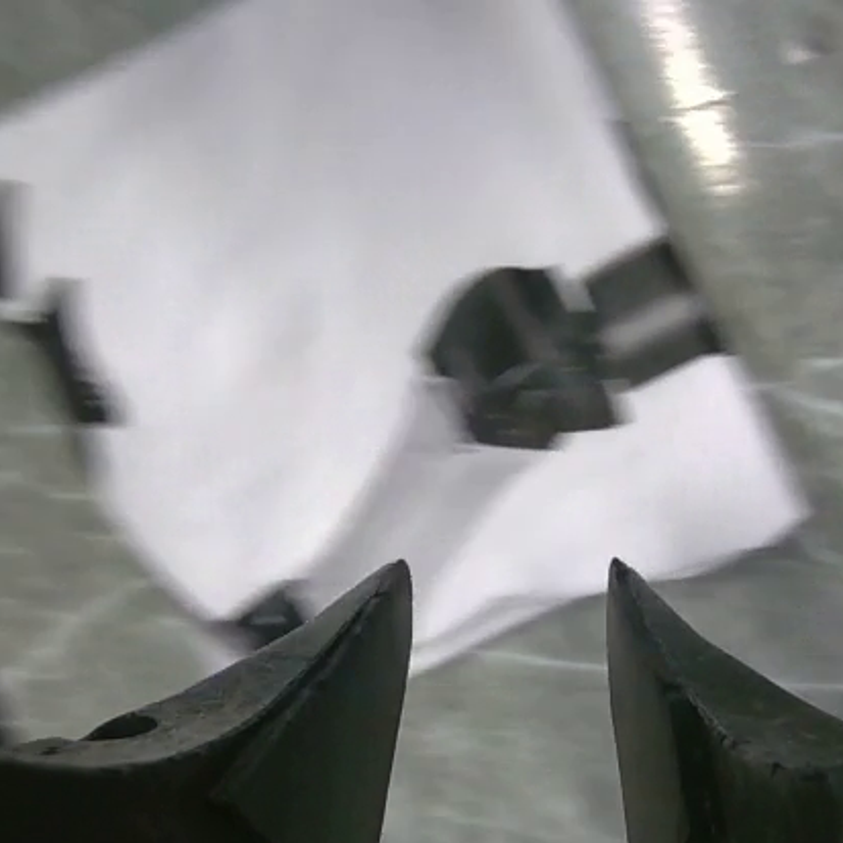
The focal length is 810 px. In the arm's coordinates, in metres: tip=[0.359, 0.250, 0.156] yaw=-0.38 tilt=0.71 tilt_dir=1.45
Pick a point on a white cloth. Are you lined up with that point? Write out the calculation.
White cloth: pixel (270, 192)
Where the gripper would land if lowered vertically: (608, 464)
Gap right in the image ≈ -0.125 m
Gap up in the image ≈ 0.095 m
Image right, in the arm's axes = (cos(yaw), sin(yaw)) = (cos(-0.38), sin(-0.38)) = (0.929, -0.371)
Image up, in the arm's axes = (-sin(yaw), cos(yaw)) = (0.371, 0.929)
Move = gap right × image right + gap up × image up = -0.125 × (0.929, -0.371) + 0.095 × (0.371, 0.929) = (-0.081, 0.135) m
Goal = tip + move = (0.359, 0.250) + (-0.081, 0.135) = (0.278, 0.385) m
Length of the move = √((-0.081)² + 0.135²) = 0.157 m
Lined up (within 0.02 m)? 0.157 ≥ 0.02, so no
